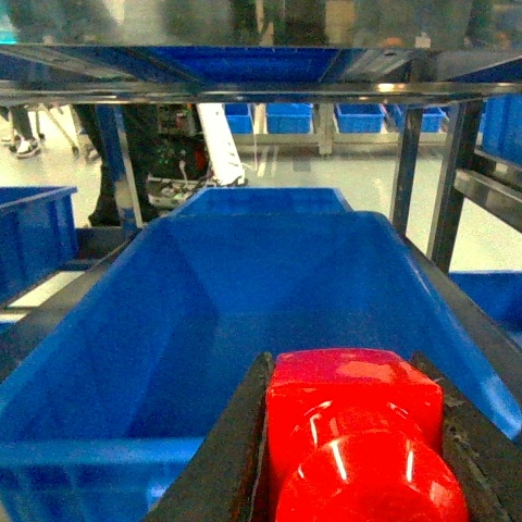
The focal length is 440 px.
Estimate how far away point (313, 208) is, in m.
1.103
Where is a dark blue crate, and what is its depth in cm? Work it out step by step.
Pixel: (213, 201)
Edges: (187, 202), (343, 199)
Span in the image = √((343 − 187)² + (202 − 199)²) = 156 px
Real span ≈ 34.5 cm
Distance = focal length × real span / span in the image = 440 × 34.5 / 156 = 97.3 cm
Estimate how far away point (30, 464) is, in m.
0.232
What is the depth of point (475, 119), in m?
0.948
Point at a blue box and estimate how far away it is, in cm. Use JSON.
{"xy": [32, 236], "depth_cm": 88.1}
